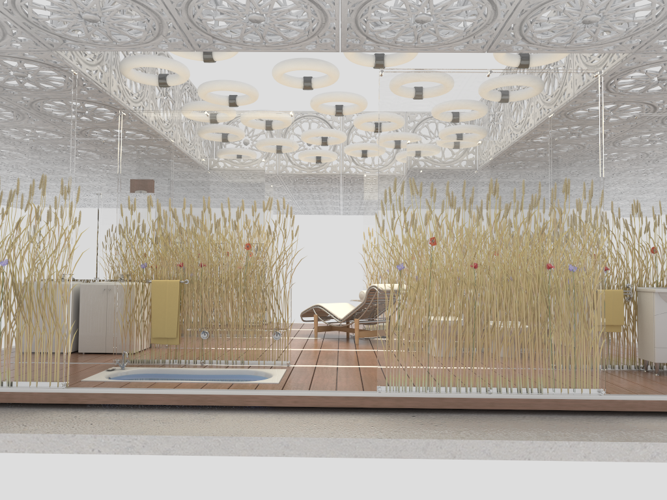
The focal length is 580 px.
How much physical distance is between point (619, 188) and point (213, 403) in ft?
14.6

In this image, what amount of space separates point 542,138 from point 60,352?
13.9ft

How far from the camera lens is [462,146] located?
183 inches

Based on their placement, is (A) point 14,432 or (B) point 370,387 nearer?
(A) point 14,432

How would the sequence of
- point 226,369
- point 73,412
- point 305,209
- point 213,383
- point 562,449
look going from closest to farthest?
1. point 562,449
2. point 73,412
3. point 213,383
4. point 226,369
5. point 305,209

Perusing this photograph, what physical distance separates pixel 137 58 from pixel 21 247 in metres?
2.24

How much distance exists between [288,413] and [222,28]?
3.02m

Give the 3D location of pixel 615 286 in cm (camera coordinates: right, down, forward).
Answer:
(284, 36, 582)

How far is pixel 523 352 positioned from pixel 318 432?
176 cm

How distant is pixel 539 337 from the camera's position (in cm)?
458

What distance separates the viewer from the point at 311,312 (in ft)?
28.7

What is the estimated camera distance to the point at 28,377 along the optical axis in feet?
15.2

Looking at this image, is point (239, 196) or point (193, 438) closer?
point (193, 438)

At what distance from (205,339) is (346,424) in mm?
2169

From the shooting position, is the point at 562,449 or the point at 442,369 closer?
the point at 562,449

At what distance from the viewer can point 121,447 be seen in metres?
3.92

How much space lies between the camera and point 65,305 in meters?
4.64

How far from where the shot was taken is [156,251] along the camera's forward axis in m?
5.91

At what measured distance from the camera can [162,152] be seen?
5946 millimetres

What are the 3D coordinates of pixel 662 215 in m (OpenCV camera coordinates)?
(3.33, -0.35, 5.85)

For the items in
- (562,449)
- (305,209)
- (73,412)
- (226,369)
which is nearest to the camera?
(562,449)

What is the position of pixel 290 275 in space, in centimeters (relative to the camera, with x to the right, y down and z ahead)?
(-43, 26, 587)

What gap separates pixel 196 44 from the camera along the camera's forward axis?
4694mm
